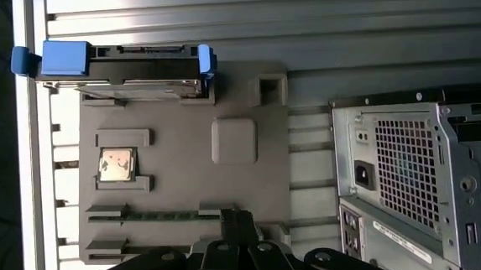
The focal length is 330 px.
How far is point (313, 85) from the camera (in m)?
0.357
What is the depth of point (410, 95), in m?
0.213
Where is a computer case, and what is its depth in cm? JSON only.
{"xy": [403, 179], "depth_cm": 25.6}
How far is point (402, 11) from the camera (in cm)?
36.4
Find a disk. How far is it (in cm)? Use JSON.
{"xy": [122, 72], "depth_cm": 19.9}
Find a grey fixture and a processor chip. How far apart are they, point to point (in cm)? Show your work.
Grey fixture: at (235, 103), depth: about 34.7 cm
Processor chip: at (115, 163), depth: about 33.2 cm
Difference in the image plane: about 13.5 cm
Depth difference = 34.7 - 33.2 = 1.5 cm
Total distance = sqrt(difference in the image plane^2 + depth difference^2) = sqrt(13.5^2 + 1.5^2) = 13.6 cm
